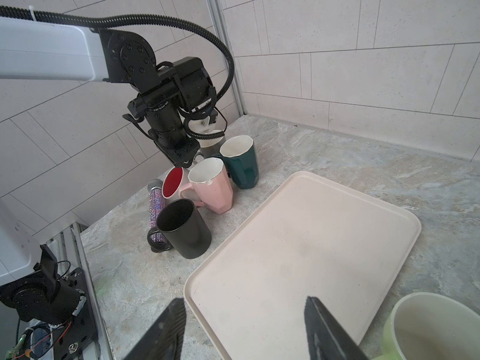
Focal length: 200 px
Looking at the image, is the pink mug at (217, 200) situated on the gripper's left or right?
Easy: left.
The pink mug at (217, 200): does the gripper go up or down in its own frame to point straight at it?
It's down.
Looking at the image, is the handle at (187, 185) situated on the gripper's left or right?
Easy: left.
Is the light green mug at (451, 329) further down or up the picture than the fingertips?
The light green mug at (451, 329) is further down in the picture.
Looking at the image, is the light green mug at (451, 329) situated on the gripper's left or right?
Easy: right.
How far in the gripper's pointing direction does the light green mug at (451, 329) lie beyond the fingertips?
It's 6.3 cm.
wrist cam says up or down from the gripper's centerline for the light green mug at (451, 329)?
I'd say down.
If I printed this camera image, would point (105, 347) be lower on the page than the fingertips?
Yes.
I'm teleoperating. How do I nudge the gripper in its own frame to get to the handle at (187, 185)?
The gripper should go 12.1 cm to the left, 10.1 cm down and 35.1 cm forward.
